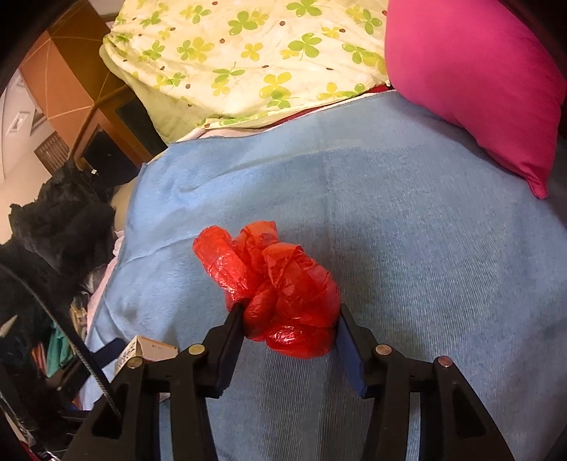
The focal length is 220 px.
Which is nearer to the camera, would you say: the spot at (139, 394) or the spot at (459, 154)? the spot at (139, 394)
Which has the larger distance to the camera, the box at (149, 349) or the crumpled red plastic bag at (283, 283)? the box
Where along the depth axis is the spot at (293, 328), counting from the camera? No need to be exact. 9 cm
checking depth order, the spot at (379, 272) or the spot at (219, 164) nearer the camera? the spot at (379, 272)
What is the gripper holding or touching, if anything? It appears to be gripping a crumpled red plastic bag between its fingers.
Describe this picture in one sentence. Black gripper fingers reach toward a crumpled red plastic bag over a blue fabric surface, with a bright pink pillow and a cloth with a green and yellow leafy pattern behind it.
